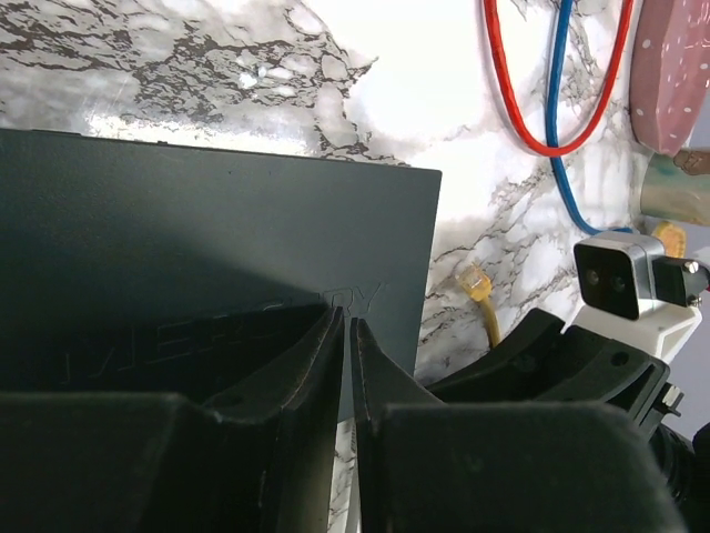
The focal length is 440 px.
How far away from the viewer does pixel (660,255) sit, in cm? 21.6 cm
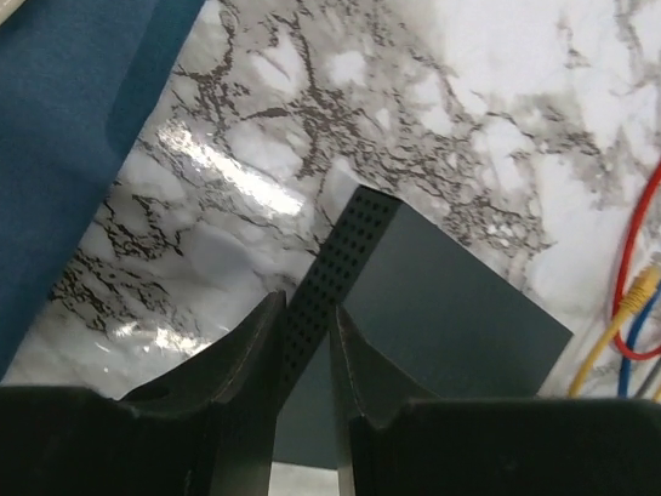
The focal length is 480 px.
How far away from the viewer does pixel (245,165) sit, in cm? 14.8 cm
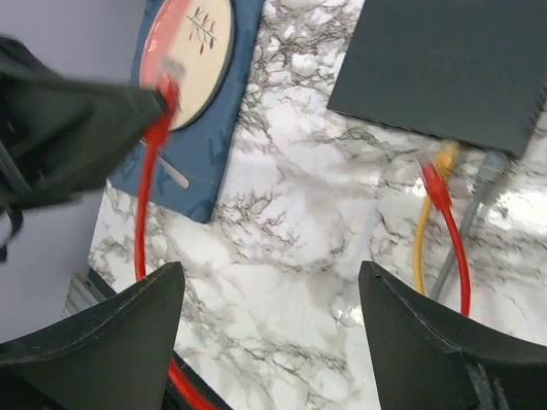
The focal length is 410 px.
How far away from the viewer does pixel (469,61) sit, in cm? 27.3 cm
